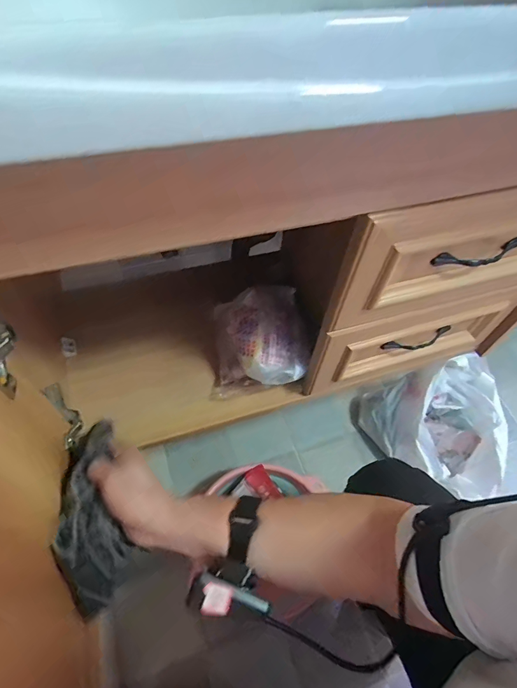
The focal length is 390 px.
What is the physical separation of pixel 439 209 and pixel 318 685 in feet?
2.720

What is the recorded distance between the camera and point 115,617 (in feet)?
2.346

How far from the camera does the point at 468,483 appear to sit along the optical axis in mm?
812

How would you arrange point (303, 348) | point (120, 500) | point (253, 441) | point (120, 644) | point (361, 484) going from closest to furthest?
point (120, 500), point (361, 484), point (303, 348), point (120, 644), point (253, 441)

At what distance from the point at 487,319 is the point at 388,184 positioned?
38.0 cm

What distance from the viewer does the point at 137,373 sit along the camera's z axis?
68.3 centimetres

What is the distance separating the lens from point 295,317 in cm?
62.8

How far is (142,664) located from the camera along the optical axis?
69.5 cm

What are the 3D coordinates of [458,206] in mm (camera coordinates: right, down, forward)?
(194, -134, 375)

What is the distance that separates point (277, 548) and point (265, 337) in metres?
0.298

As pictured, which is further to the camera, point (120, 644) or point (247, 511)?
point (120, 644)

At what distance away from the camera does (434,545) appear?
292 mm

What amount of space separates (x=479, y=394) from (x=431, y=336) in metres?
0.268

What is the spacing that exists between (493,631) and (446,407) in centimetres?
66.9

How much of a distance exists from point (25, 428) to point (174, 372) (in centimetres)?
33.2

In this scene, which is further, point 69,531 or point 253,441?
point 253,441

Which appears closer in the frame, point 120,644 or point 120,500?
point 120,500

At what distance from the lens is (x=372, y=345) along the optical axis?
0.584 metres

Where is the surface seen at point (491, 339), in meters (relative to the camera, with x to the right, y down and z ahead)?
(0.457, -0.009, 0.758)

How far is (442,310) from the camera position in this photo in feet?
1.909

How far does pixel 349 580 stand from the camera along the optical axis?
358mm

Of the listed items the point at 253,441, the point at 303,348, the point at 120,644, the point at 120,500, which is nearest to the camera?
the point at 120,500

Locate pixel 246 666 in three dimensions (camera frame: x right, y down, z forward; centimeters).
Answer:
(-2.3, 60.3, 72.1)
